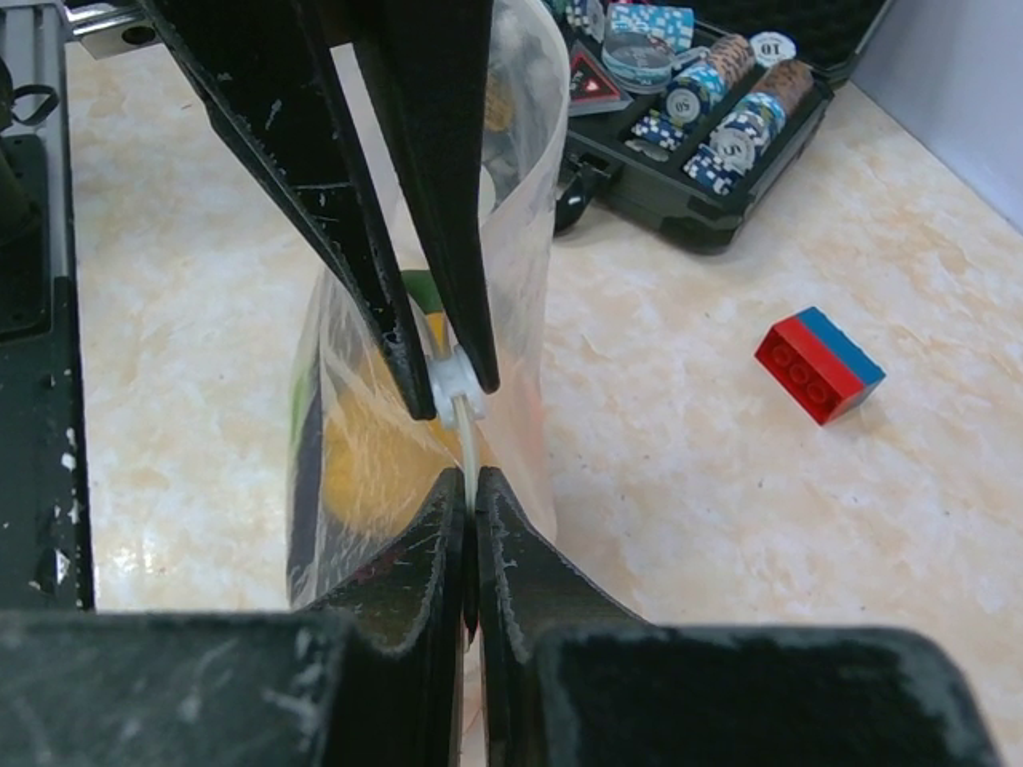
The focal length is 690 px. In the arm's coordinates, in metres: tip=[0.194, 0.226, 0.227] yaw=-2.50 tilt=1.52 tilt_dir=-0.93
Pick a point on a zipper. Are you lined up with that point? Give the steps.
Zipper: pixel (462, 422)
Spot straight below the gripper: (435, 712)
Offset right in the picture ≈ -0.004 m
Offset up in the picture ≈ 0.001 m
Picture right, in the arm's axes = (cos(yaw), sin(yaw)) = (cos(-2.50), sin(-2.50)) = (-0.801, -0.598)
Picture up, in the arm's axes = (-sin(yaw), cos(yaw)) = (0.598, -0.801)
Move = offset right * picture right + offset up * picture up = -0.004 * (-0.801, -0.598) + 0.001 * (0.598, -0.801) = (0.004, 0.002) m
Goal = tip + move = (0.194, 0.226) + (0.004, 0.002) = (0.198, 0.228) m
Distance to move = sqrt(0.004^2 + 0.002^2) = 0.004 m
Lined up (within 0.02 m)? 0.004 < 0.02, so yes
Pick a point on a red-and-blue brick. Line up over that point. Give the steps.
Red-and-blue brick: pixel (820, 365)
Spot straight below the gripper: (435, 712)
Offset right in the picture ≈ 0.223 m
Offset up in the picture ≈ 0.193 m
Picture right, in the arm's axes = (cos(yaw), sin(yaw)) = (cos(-2.50), sin(-2.50)) = (-0.801, -0.598)
Picture up, in the arm's axes = (-sin(yaw), cos(yaw)) = (0.598, -0.801)
Move = offset right * picture right + offset up * picture up = 0.223 * (-0.801, -0.598) + 0.193 * (0.598, -0.801) = (-0.063, -0.288) m
Goal = tip + move = (0.194, 0.226) + (-0.063, -0.288) = (0.131, -0.062) m
Distance to move = sqrt((-0.063)^2 + (-0.288)^2) = 0.295 m
Lined up already (within 0.02 m)? 0.295 >= 0.02, so no
